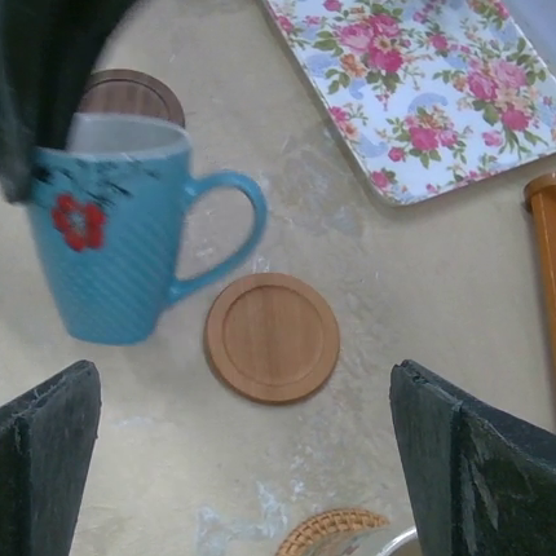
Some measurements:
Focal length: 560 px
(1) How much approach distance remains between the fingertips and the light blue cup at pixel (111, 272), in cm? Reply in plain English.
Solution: For the fingertips to be even with the light blue cup at pixel (111, 272), the arm must advance 9.6 cm.
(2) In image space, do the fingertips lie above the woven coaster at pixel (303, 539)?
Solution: Yes.
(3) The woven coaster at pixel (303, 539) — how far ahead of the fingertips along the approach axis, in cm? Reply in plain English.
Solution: The approach-axis offset between the TCP and the woven coaster at pixel (303, 539) is 2.2 cm.
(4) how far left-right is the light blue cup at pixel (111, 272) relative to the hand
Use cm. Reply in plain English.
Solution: For the fingers to line up with the light blue cup at pixel (111, 272), the hand should shift 6.3 cm to the left.
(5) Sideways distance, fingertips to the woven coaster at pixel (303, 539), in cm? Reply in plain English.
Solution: The side offset from the fingertips to the woven coaster at pixel (303, 539) works out to 3.3 cm to the right.
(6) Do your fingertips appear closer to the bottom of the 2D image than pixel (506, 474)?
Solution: No.
